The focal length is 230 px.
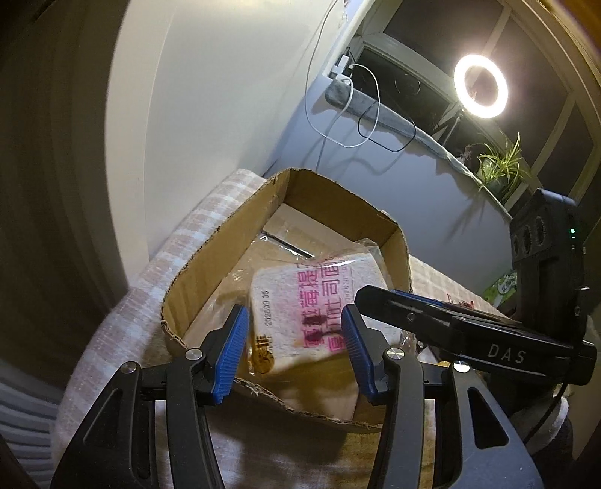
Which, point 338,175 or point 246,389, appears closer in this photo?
point 246,389

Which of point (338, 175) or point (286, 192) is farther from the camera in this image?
point (338, 175)

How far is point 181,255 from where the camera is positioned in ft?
0.666

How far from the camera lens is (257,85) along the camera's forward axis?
9.38 inches

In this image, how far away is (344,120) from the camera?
24.19 inches

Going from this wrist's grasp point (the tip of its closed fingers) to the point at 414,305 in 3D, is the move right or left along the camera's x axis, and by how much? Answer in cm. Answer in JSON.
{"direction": "right", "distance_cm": 6.5}

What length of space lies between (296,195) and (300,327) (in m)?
0.208

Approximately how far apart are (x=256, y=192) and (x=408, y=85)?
4.781 ft

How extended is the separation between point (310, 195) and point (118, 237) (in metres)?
0.242

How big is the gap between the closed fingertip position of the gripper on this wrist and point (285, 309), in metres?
0.026

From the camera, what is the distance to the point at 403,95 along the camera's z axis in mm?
1086

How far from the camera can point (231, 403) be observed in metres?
0.134

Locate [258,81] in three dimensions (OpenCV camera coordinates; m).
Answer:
(-0.047, -0.213, 0.233)

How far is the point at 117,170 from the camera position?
95 mm

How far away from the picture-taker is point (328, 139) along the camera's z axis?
0.665 metres

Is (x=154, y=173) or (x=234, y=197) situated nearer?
(x=154, y=173)

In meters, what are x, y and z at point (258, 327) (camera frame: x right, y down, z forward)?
(-0.025, 0.052, 0.148)

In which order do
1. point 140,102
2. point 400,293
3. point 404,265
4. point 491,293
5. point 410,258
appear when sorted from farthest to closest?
point 491,293 > point 410,258 > point 404,265 > point 400,293 > point 140,102

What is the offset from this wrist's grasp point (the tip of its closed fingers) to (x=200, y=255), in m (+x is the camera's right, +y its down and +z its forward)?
(-0.062, -0.031, 0.009)

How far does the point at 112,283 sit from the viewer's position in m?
0.144

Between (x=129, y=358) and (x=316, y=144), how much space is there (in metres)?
0.722

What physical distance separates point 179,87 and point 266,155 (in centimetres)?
44.1

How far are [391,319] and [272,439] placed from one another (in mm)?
120

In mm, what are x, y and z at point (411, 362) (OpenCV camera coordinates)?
(41, 40, 68)

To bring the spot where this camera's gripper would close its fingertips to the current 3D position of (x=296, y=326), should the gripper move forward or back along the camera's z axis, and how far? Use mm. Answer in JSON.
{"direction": "forward", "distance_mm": 19}

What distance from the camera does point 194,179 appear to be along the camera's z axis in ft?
0.737

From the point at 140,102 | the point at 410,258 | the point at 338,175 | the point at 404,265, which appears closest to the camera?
the point at 140,102
